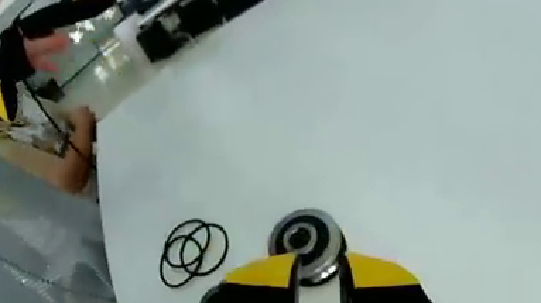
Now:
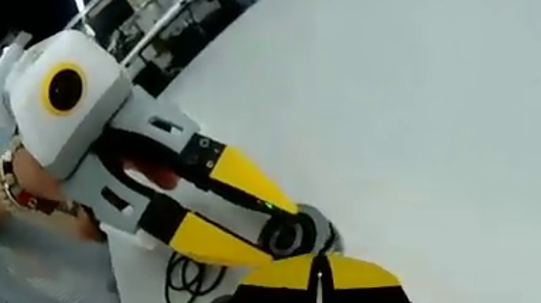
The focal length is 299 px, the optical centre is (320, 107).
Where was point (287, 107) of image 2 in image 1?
[306, 108]
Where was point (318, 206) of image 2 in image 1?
[328, 211]
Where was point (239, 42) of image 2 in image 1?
[260, 28]
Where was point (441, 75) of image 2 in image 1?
[458, 111]
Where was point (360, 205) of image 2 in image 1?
[368, 218]
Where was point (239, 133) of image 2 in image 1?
[253, 122]
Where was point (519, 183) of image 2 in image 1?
[510, 226]
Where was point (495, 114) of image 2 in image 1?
[500, 160]
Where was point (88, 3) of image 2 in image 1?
out of view
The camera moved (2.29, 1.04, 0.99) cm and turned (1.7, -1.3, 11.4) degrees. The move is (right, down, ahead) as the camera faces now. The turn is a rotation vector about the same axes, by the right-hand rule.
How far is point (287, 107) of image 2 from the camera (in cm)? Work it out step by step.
In image 1: (306, 108)
Lens distortion: small
Corrected for the turn = (306, 108) rotated by (-1.7, 1.3, -11.4) degrees = (314, 119)
Parallax in x = 314 − 287 = 27 px
Pixels from centre = 314 − 320 = -6 px
Depth = (focal length × move right − pixels from centre × move ahead) ÷ parallax = (299 × 2.29 − (-6) × 0.99) ÷ 27 = (684.71 − (-5.94)) ÷ 27 = 690.65 ÷ 27 = 25.6 cm
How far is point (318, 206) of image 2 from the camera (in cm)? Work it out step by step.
In image 1: (328, 211)
Lens distortion: small
Corrected for the turn = (328, 211) rotated by (-1.7, 1.3, -11.4) degrees = (356, 217)
Parallax in x = 356 − 318 = 38 px
Pixels from centre = 356 − 320 = 36 px
Depth = (focal length × move right − pixels from centre × move ahead) ÷ parallax = (299 × 2.29 − 36 × 0.99) ÷ 38 = (684.71 − 35.64) ÷ 38 = 649.07 ÷ 38 = 17.1 cm
